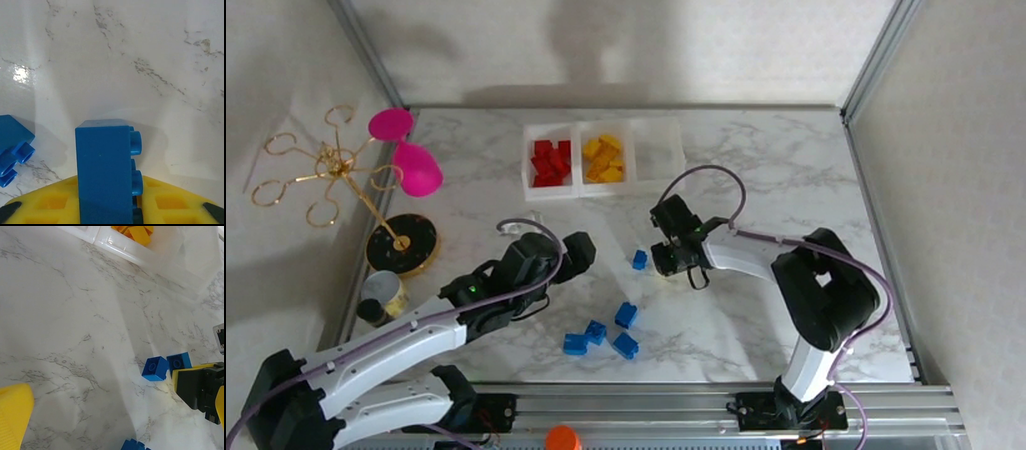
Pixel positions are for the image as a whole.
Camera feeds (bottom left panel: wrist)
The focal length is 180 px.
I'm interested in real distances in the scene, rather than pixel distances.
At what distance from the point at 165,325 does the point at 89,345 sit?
15.8 cm

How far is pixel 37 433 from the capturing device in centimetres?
20.0

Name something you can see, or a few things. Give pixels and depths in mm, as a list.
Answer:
- held blue lego [179, 361]: 283 mm

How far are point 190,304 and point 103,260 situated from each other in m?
0.214

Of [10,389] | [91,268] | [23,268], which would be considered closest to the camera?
[10,389]

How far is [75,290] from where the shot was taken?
10.18 inches

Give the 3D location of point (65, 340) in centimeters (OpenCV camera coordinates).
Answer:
(-5.9, 0.3, 23.6)

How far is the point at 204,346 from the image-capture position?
382 millimetres

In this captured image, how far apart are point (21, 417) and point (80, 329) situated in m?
0.168

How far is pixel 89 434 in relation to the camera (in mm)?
226

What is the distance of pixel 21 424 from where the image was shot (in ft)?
0.291

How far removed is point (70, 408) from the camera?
221 mm

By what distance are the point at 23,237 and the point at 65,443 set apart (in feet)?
0.850

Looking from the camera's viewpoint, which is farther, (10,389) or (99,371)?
(99,371)

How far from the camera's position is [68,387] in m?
0.226

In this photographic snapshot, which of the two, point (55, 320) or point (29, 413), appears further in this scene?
point (55, 320)

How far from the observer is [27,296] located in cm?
22.5

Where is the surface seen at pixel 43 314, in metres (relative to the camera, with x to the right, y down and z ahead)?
(-0.084, -0.029, 0.230)
